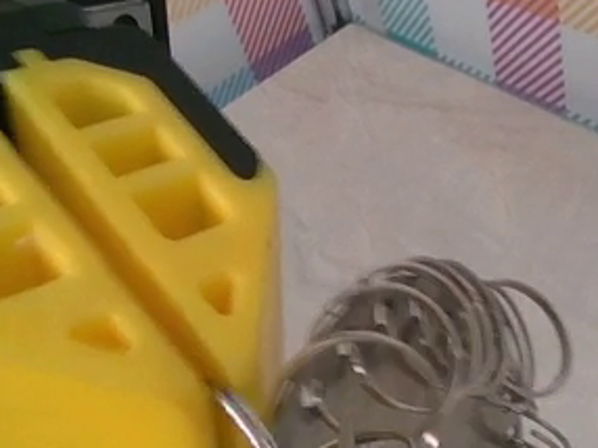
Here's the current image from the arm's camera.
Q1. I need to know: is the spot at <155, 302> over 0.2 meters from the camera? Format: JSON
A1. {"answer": false}

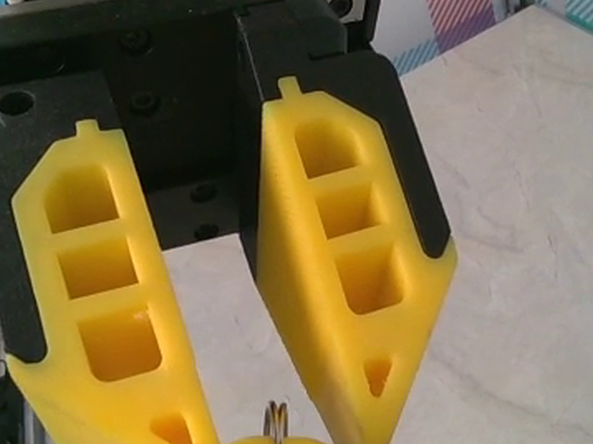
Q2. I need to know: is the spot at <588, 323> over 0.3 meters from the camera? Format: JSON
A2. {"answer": true}

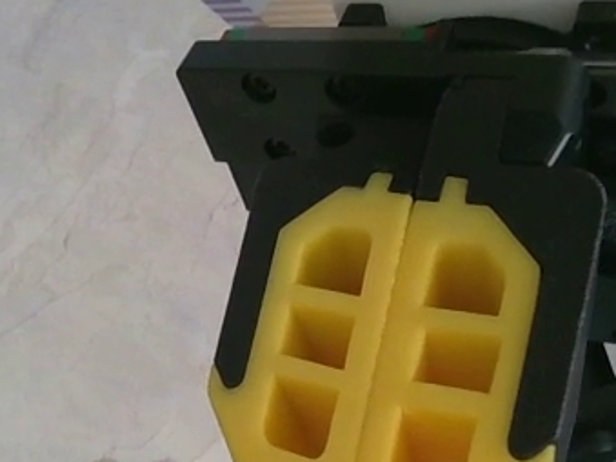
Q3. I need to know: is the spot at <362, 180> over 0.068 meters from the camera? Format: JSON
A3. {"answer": true}

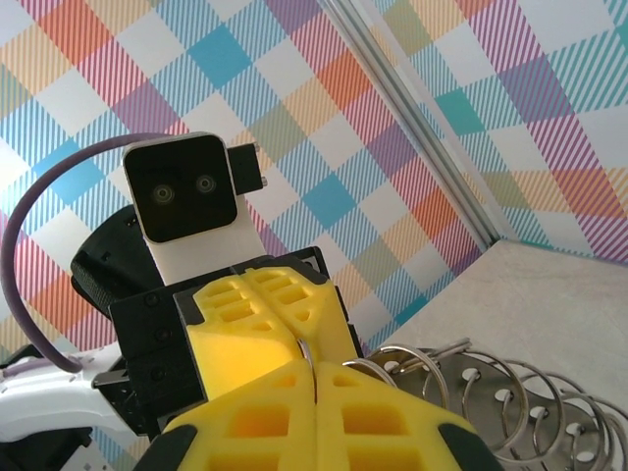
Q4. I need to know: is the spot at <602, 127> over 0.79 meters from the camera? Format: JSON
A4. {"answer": false}

